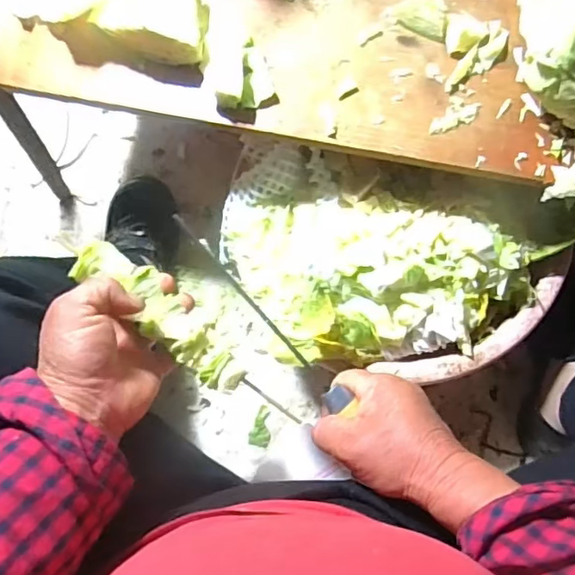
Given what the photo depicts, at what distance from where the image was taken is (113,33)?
0.522m

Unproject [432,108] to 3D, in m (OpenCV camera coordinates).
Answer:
(0.138, -0.169, 0.513)

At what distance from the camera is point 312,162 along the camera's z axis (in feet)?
1.944

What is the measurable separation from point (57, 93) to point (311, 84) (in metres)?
0.254

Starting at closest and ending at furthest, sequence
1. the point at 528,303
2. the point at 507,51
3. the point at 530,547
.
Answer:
the point at 530,547 → the point at 507,51 → the point at 528,303

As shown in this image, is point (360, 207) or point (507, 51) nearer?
point (507, 51)

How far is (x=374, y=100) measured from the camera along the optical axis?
52.4 centimetres

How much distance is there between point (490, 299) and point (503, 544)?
33.4 centimetres

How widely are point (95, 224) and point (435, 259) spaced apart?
1.652ft

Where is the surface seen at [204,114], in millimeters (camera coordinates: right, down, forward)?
(-80, -169, 552)

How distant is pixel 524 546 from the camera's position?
0.917ft

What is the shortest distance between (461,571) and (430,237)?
0.367m

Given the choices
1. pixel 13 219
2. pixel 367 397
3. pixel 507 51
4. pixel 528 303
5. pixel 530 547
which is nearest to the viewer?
pixel 530 547

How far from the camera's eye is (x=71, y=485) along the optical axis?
300 mm

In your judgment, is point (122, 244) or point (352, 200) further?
point (122, 244)

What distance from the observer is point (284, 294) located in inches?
23.69

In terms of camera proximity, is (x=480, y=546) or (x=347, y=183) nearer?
(x=480, y=546)

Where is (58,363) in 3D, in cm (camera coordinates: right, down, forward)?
(-13.6, 4.6, 33.3)

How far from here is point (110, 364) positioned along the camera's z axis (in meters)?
0.352

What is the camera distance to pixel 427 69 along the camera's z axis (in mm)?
516

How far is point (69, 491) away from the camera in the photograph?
0.299 meters

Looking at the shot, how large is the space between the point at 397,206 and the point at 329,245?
85mm

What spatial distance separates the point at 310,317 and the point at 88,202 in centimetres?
41.4
